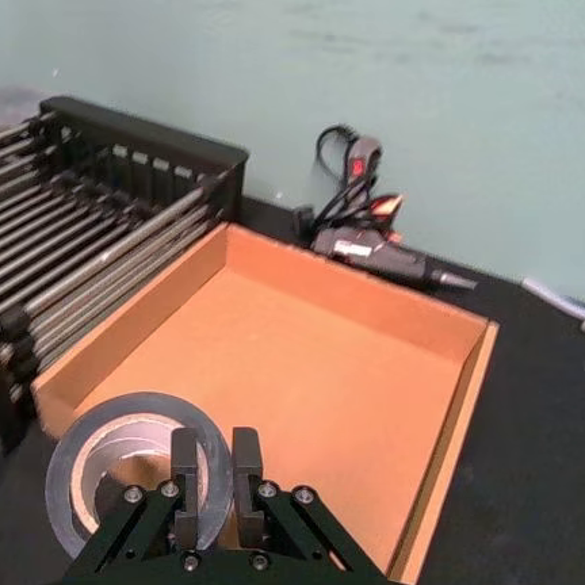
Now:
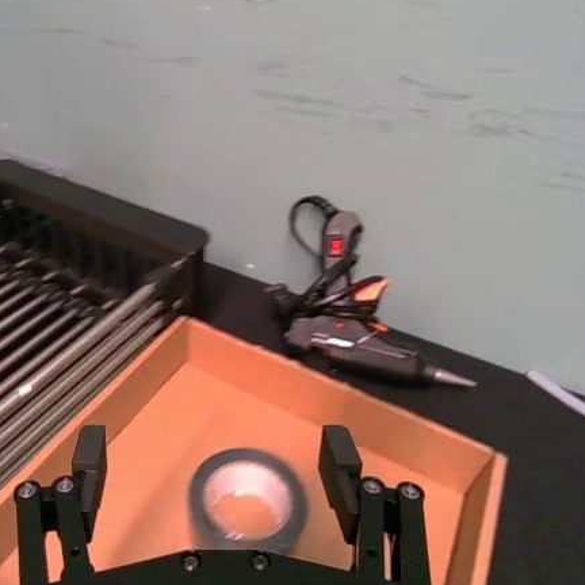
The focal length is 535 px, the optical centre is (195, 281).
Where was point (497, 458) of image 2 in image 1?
[490, 327]
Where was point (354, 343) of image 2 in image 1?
[371, 249]
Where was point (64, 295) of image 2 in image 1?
[117, 213]
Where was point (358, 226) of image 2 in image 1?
[377, 150]
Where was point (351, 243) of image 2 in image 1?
[371, 164]
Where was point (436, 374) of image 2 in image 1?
[442, 277]
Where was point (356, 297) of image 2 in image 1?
[374, 211]
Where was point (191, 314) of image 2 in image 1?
[232, 221]
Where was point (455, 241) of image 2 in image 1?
[462, 162]
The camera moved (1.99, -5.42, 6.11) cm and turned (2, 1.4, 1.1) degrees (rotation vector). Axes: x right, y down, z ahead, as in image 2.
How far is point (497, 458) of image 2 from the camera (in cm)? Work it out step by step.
Same point in image 1: (490, 327)
Lens distortion: small
Corrected for the turn = (490, 327) rotated by (-2, -1.4, -1.1) degrees = (475, 340)
Disparity in y = 340 − 458 = -118 px
Pixels from centre = 340 − 281 = 59 px
Depth = (focal length × move down − pixels from centre × move ahead) ÷ disparity = (535 × (-5.42) − 59 × 6.11) ÷ (-118) = (-2899.7 − 360.49) ÷ (-118) = -3260.19 ÷ (-118) = 27.6 cm
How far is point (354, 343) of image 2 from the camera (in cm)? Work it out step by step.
Same point in image 1: (371, 249)
Lens distortion: small
Corrected for the turn = (371, 249) rotated by (-2, -1.4, -1.1) degrees = (356, 265)
Disparity in y = 265 − 343 = -78 px
Pixels from centre = 265 − 281 = -16 px
Depth = (focal length × move down − pixels from centre × move ahead) ÷ disparity = (535 × (-5.42) − (-16) × 6.11) ÷ (-78) = (-2899.7 − (-97.76)) ÷ (-78) = -2801.94 ÷ (-78) = 35.9 cm
